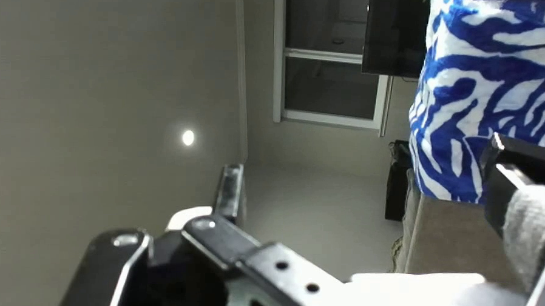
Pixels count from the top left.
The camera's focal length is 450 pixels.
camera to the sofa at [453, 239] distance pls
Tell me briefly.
The sofa at [453, 239] sits about 1.43 meters away.
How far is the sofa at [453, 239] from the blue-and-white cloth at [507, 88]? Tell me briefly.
Just about 0.56 meters.
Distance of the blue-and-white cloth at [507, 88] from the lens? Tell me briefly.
About 1.09 meters.
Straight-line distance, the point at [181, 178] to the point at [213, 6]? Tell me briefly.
Approximately 1.45 meters.
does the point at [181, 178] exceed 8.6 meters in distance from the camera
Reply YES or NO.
NO.
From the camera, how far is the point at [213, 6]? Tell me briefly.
Close to 3.68 meters.
